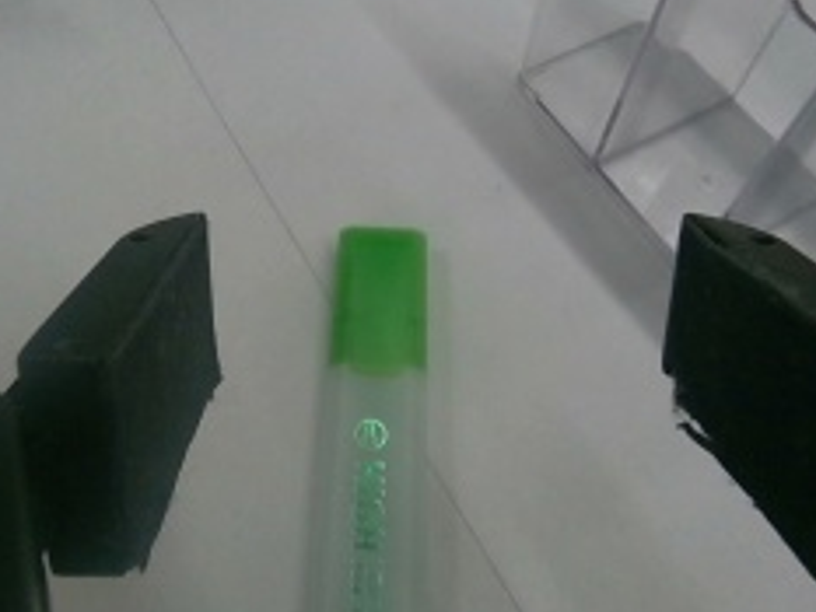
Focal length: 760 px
What's nearer the camera in this picture, the green cap or the green highlighter? Use a full sentence. -> Comparing the green cap with the green highlighter, the nearer to the camera is the green highlighter.
In the real world, how wide is the green cap, in centimetres? Use a full sentence. -> The real width of the green cap is roughly 2.2 centimetres.
